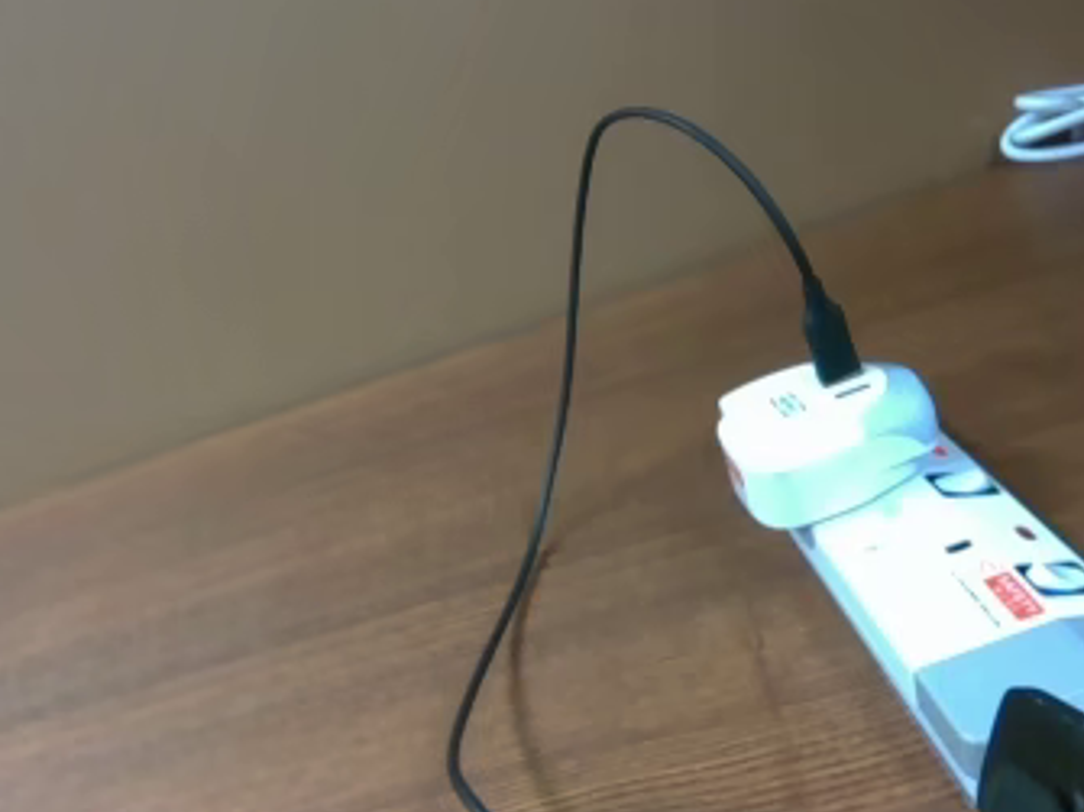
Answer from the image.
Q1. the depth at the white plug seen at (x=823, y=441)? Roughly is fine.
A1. 34 centimeters.

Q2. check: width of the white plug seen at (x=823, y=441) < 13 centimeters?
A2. Yes.

